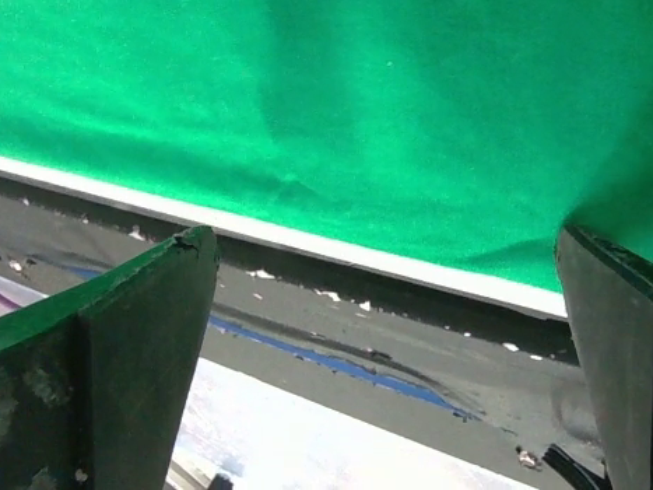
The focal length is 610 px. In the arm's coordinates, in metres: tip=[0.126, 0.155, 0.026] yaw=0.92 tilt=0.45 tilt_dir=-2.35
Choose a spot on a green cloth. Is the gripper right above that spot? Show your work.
Green cloth: at (415, 35)
Where the gripper would land: (419, 180)
Offset right in the picture ~ -0.003 m
Offset up in the picture ~ 0.045 m
Picture right, in the arm's axes = (cos(yaw), sin(yaw)) = (cos(0.92), sin(0.92)) = (0.606, 0.796)
Picture up, in the arm's axes = (-sin(yaw), cos(yaw)) = (-0.796, 0.606)
Move = offset right * picture right + offset up * picture up = -0.003 * (0.606, 0.796) + 0.045 * (-0.796, 0.606) = (-0.038, 0.025) m
Goal = tip + move = (0.126, 0.155) + (-0.038, 0.025) = (0.088, 0.180) m
Length of the move = sqrt((-0.038)**2 + 0.025**2) = 0.045 m
Lined up (within 0.02 m)? 0.045 >= 0.02, so no
